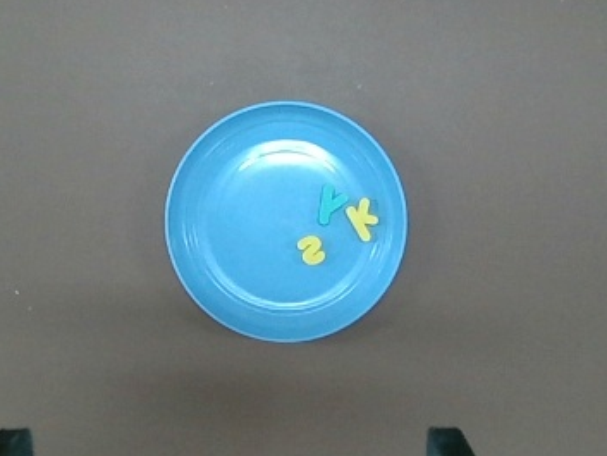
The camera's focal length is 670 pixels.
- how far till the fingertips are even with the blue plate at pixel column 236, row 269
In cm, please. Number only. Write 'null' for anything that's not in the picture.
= 39.5
